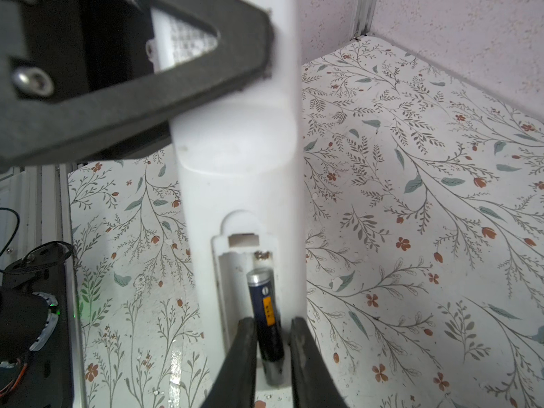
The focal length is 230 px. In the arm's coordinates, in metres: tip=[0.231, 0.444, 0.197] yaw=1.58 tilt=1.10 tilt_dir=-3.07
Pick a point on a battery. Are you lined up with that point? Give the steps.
Battery: at (259, 277)
Where the gripper would land if lowered vertically: (272, 331)
Gap right in the picture ≈ -0.002 m
Gap up in the picture ≈ 0.014 m
Picture right, in the arm's axes = (cos(yaw), sin(yaw)) = (cos(1.58), sin(1.58)) = (-0.009, 1.000)
Picture up, in the arm's axes = (-sin(yaw), cos(yaw)) = (-1.000, -0.009)
Move = gap right * picture right + gap up * picture up = -0.002 * (-0.009, 1.000) + 0.014 * (-1.000, -0.009) = (-0.014, -0.002) m
Goal = tip + move = (0.231, 0.444) + (-0.014, -0.002) = (0.217, 0.442) m
Distance to move = sqrt((-0.014)^2 + (-0.002)^2) = 0.014 m
Lined up (within 0.02 m)? 0.014 < 0.02, so yes
